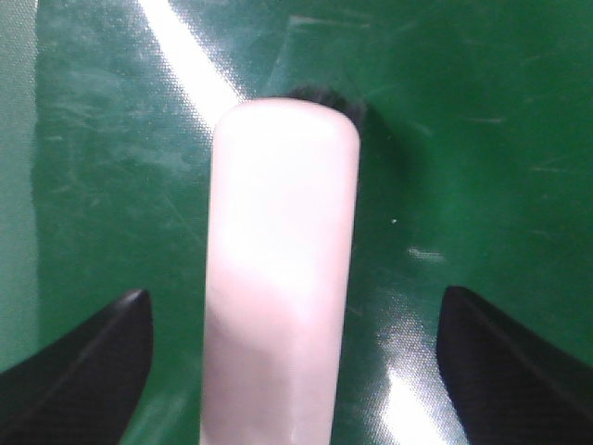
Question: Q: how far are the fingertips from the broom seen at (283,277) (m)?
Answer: Around 0.013 m.

